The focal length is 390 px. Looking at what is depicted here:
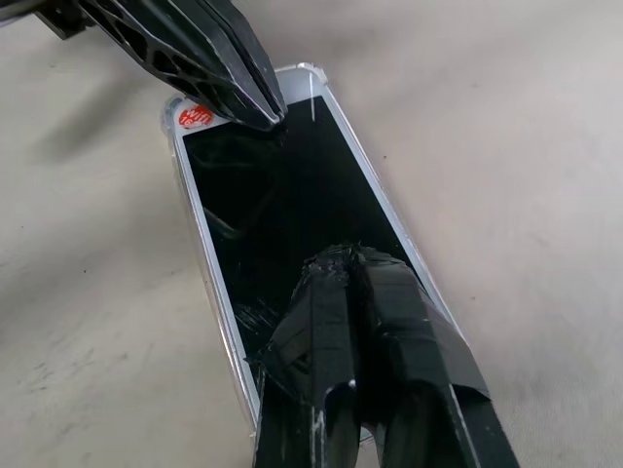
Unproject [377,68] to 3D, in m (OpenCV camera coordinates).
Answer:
(0.029, -0.067, 0.156)

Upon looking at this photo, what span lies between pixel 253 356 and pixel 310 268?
0.034m

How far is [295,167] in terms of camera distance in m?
0.129

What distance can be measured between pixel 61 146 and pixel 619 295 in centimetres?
20.1

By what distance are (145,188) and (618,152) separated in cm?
16.9

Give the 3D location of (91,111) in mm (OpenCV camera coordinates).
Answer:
(-90, -51, 159)

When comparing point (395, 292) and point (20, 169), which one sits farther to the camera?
point (20, 169)

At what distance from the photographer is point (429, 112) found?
14.6 cm

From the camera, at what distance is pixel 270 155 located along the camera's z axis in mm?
131

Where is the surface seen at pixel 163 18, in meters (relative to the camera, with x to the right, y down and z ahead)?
(-0.039, -0.059, 0.105)

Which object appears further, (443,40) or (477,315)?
(443,40)

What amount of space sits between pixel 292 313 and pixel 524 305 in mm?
78

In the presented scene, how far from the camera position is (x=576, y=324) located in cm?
10.8

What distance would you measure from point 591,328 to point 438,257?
4.5 centimetres

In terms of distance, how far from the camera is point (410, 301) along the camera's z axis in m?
0.067

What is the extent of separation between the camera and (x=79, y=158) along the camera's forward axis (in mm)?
149

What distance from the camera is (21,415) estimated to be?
108 mm

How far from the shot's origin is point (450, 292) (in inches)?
4.50

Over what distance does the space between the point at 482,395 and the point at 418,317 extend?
0.015 metres

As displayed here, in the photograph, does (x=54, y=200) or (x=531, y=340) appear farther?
(x=54, y=200)

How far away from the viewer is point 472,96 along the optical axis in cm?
15.0

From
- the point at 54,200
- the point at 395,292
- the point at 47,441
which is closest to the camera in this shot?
the point at 395,292

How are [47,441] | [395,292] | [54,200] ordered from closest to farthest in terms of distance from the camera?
[395,292], [47,441], [54,200]
